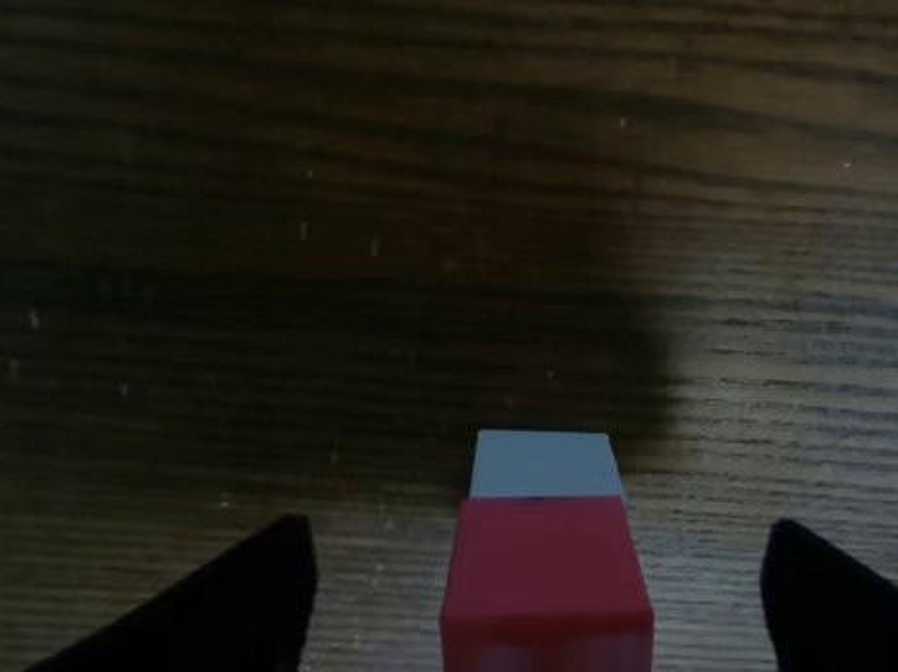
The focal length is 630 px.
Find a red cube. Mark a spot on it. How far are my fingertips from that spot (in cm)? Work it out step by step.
Where the fingertips would meet: at (532, 557), depth ≈ 9.7 cm
Red cube: at (546, 613), depth ≈ 7.6 cm
Ahead = object depth - fingertip depth = 7.6 - 9.7 = -2.1 cm
Right of the fingertips ≈ 0.2 cm
Down from the fingertips ≈ -0.1 cm
Total distance = √(ahead² + right² + down²) = √((-2.1)² + 0.2² + (-0.1)²) = 2.1 cm
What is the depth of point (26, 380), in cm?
11.9
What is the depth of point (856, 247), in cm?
11.6
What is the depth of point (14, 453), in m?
0.123
